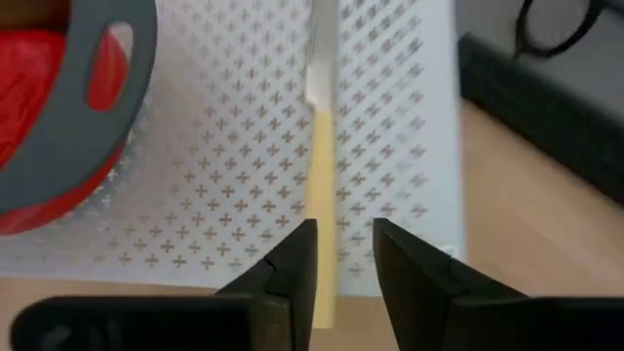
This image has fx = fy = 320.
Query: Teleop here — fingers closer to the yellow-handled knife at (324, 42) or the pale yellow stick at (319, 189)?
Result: pale yellow stick
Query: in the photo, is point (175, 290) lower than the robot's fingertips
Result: yes
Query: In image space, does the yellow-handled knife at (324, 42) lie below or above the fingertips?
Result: above
